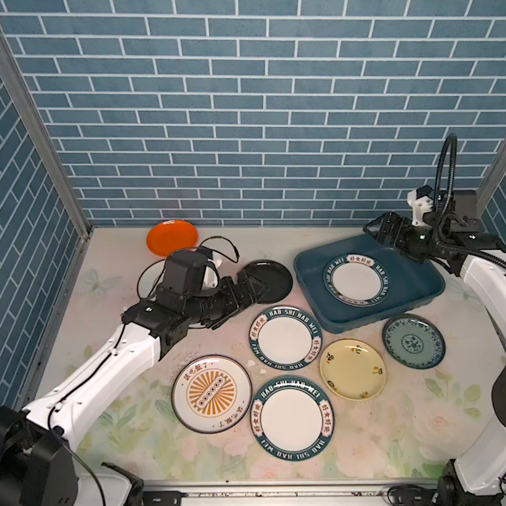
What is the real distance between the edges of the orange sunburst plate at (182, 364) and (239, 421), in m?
0.18
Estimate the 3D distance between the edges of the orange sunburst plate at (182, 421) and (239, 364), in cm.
17.4
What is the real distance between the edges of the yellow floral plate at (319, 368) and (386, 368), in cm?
15.8
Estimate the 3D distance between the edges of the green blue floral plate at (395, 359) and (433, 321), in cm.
14.4
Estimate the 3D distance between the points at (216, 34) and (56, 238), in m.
0.70
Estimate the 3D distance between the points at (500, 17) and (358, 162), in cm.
42.2
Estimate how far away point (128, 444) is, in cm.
83.9
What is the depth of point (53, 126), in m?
1.03
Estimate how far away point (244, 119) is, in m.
1.01
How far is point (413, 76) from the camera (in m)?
0.92
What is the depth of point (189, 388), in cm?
91.1
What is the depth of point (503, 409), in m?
0.52
